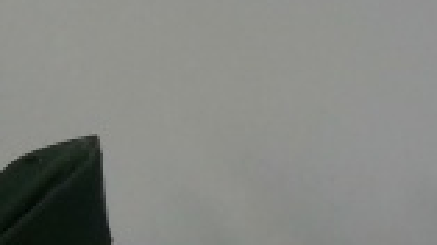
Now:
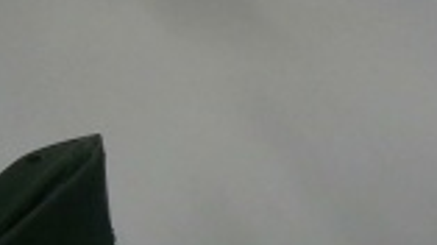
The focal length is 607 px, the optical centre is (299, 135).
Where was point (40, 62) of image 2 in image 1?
out of view
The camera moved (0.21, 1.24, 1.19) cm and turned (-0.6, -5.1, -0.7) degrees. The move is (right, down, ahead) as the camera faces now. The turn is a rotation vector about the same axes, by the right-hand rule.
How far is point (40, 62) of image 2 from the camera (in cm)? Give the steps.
In image 1: out of view, so can't triangulate
Depth by eye ≈ 24.3 cm
